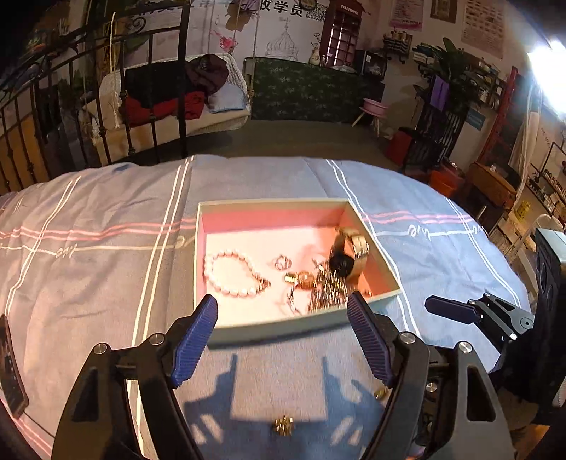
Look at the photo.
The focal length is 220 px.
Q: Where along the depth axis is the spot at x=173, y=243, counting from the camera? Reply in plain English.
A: Around 26.5cm.
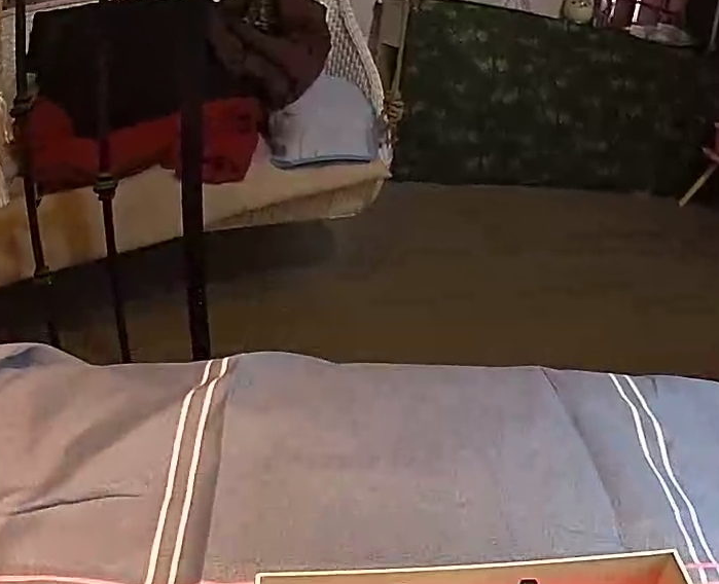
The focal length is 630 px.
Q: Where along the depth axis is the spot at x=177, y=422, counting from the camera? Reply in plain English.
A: Around 39.0cm.
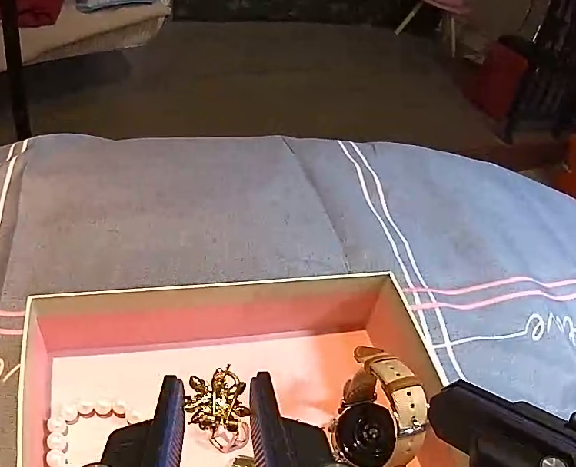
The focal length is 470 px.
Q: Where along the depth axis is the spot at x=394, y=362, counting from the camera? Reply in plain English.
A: Around 21.7cm.
